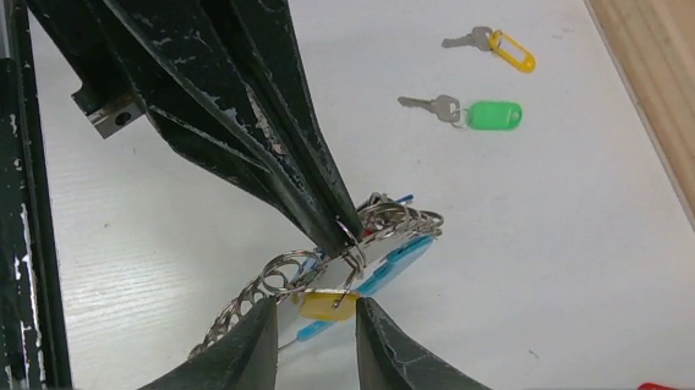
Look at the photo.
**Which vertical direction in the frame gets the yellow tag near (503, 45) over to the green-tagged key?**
Down

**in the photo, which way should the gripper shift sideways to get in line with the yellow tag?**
Right

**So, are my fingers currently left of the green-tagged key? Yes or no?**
Yes

